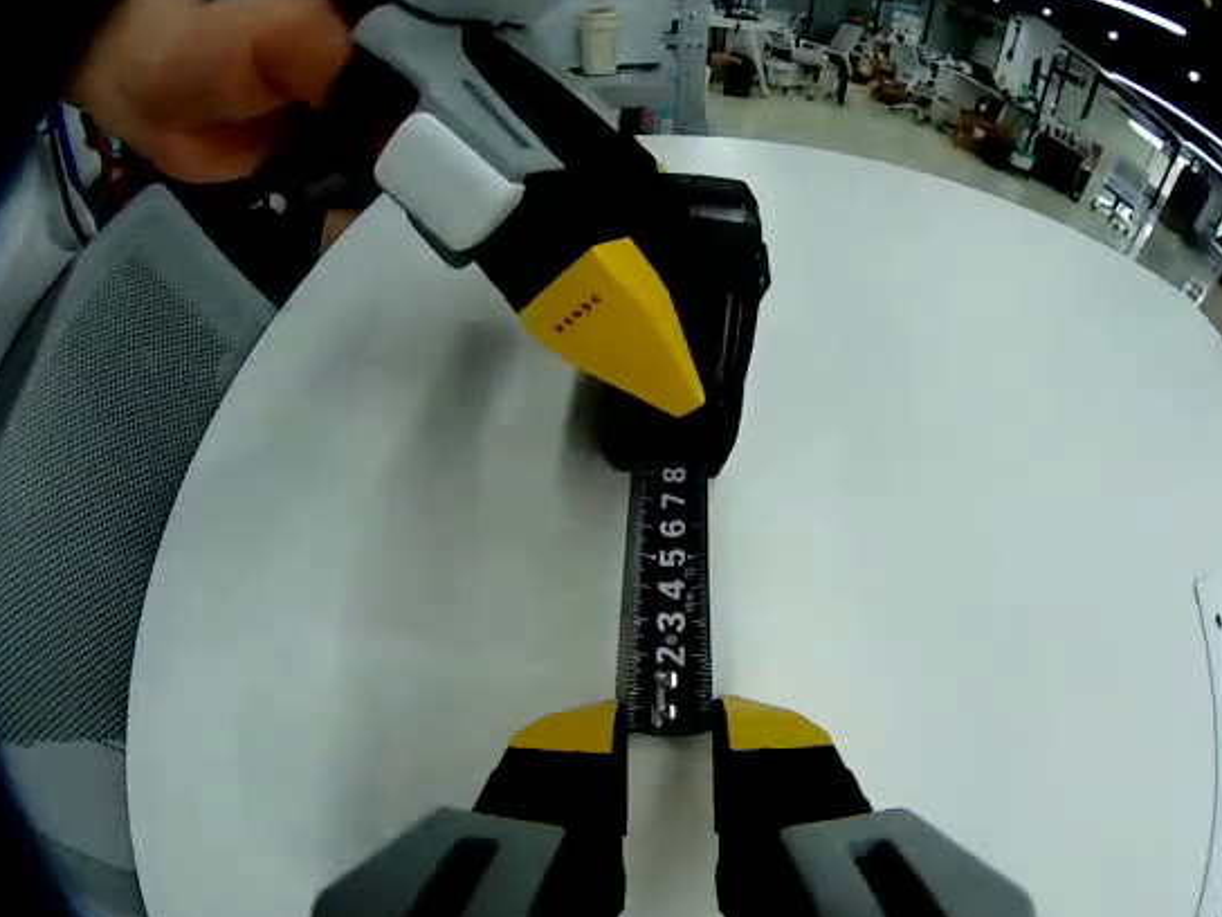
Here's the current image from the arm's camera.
Input: Determine whether the tape measure at [666, 668] is narrower than 0.01 metres.
Output: No
